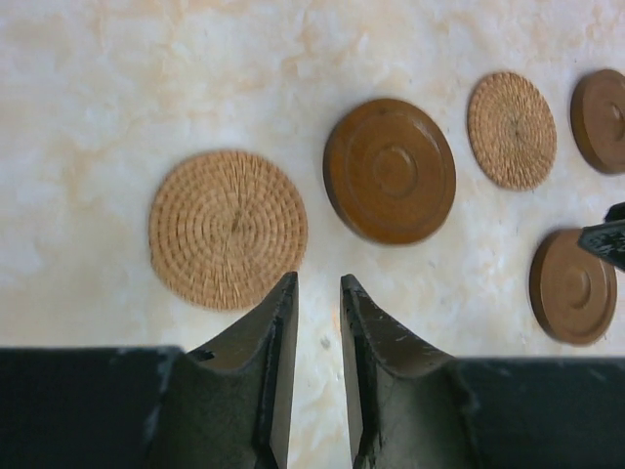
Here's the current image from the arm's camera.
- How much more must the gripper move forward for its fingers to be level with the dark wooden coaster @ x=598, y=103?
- Roughly 26.6 cm.
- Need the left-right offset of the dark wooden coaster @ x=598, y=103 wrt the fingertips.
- Right by 27.8 cm.
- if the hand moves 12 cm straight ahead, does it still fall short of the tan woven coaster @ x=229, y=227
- No.
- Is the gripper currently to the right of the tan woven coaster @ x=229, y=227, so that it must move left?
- Yes.
